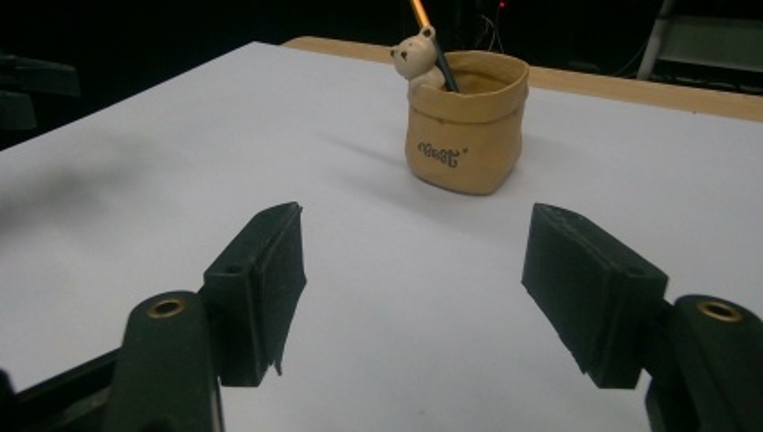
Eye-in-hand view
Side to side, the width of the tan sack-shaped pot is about 7.3 centimeters.
